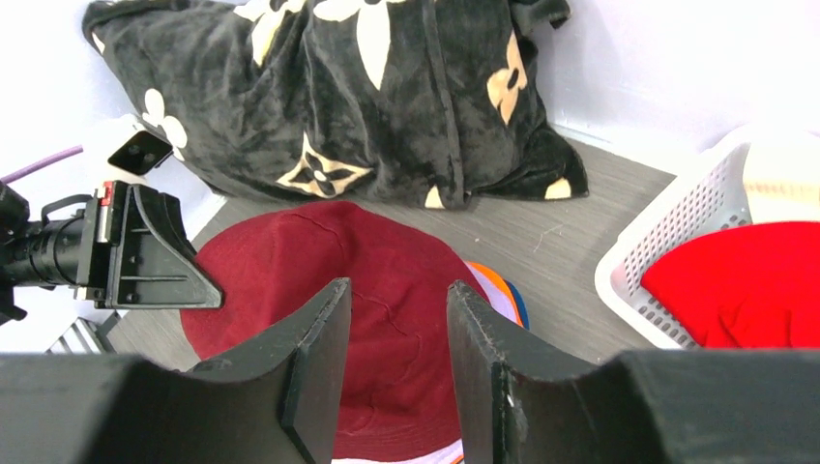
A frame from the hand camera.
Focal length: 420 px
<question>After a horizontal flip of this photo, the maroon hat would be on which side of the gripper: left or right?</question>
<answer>right</answer>
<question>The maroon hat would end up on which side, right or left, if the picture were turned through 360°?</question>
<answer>left</answer>
